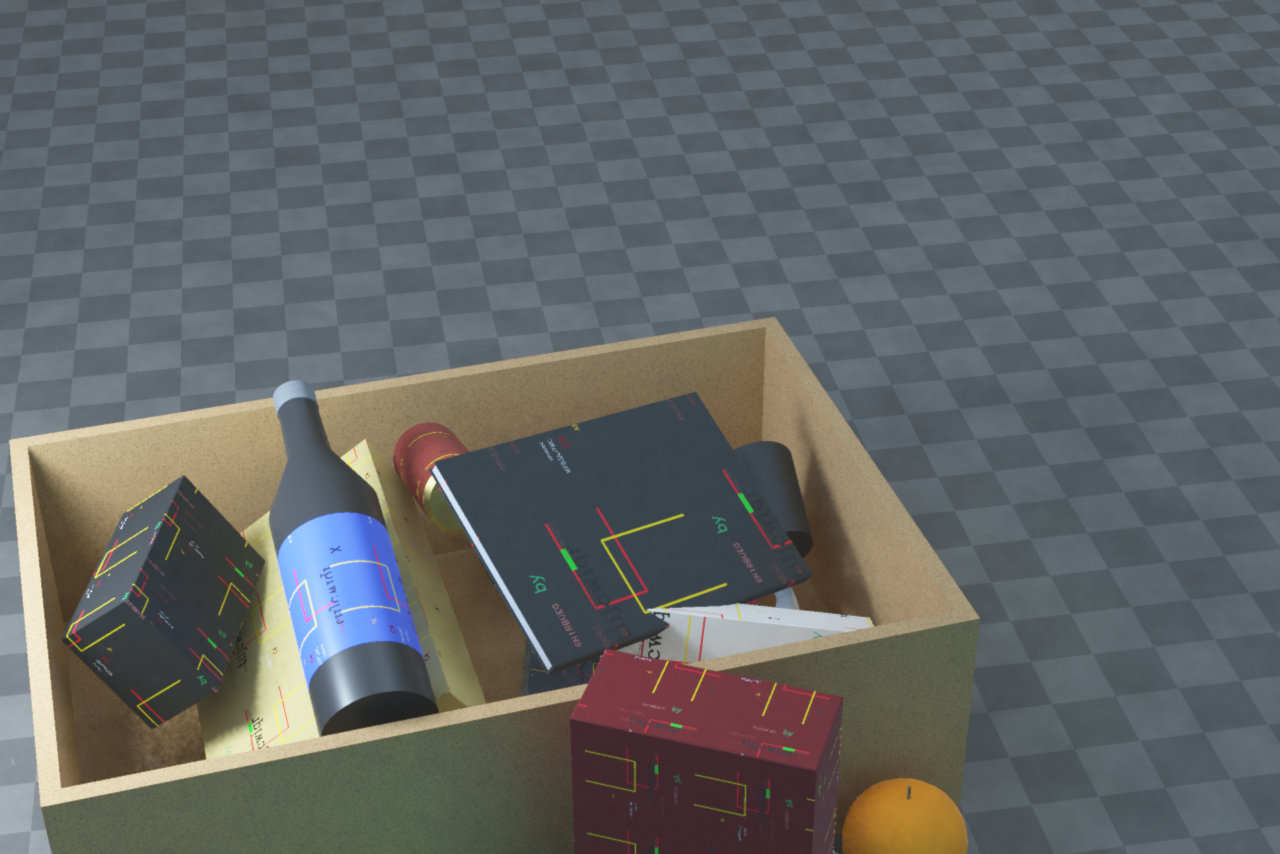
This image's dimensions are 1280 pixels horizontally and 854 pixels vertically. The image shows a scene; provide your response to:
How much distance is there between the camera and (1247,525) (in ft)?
5.724

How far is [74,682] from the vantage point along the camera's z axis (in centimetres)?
158.5

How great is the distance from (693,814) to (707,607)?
0.239 meters

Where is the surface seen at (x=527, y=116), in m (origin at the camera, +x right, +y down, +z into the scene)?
(-0.128, -0.353, 2.395)

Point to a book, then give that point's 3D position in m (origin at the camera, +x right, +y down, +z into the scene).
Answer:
(617,527), at (-0.016, 0.070, 1.466)

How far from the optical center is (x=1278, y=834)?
1.450 m

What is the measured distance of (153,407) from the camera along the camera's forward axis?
190.2 cm

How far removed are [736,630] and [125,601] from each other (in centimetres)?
40.9

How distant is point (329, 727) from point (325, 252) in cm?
91.9

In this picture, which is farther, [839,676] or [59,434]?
[59,434]

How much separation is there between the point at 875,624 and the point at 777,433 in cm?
21.8

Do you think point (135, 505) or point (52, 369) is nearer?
point (135, 505)

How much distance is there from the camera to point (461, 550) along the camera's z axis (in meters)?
1.718

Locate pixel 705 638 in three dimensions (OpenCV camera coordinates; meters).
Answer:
(0.045, 0.145, 1.439)

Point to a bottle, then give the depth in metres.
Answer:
[342,582], 1.350 metres

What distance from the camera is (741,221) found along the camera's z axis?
2.186 m

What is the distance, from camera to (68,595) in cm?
163.2

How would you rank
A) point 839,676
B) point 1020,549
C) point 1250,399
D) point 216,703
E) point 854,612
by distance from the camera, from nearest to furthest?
1. point 839,676
2. point 216,703
3. point 854,612
4. point 1020,549
5. point 1250,399

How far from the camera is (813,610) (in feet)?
5.416
